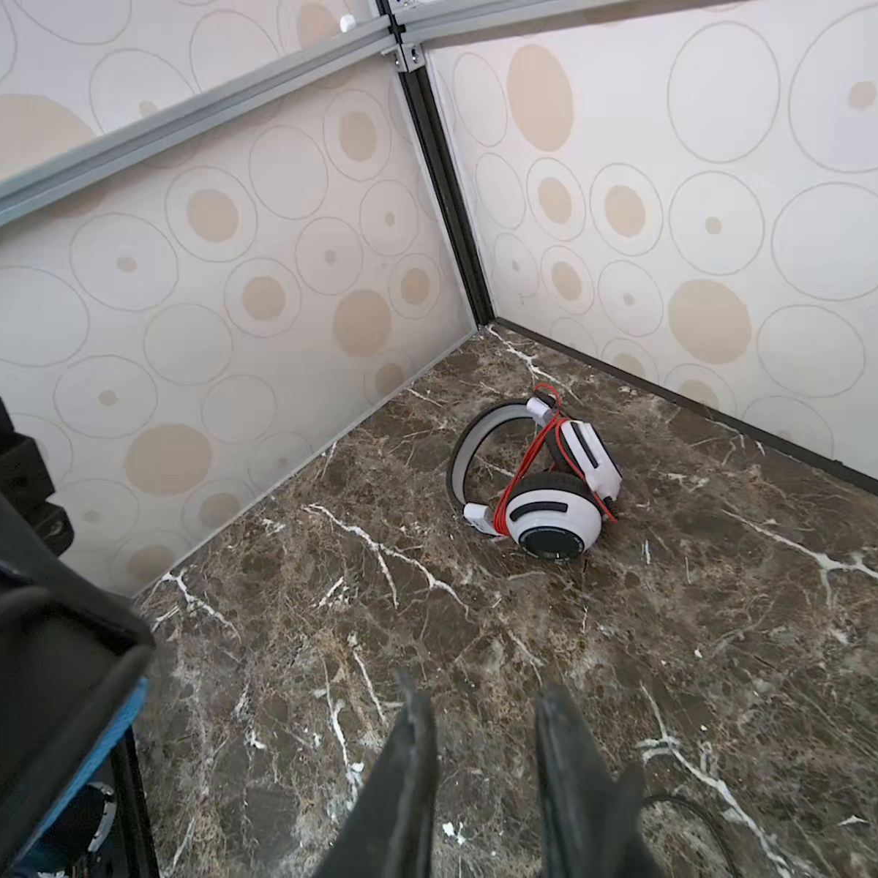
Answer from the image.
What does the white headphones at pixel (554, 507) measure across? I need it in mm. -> 144 mm
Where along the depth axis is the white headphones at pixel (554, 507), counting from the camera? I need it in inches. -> 18.6 in
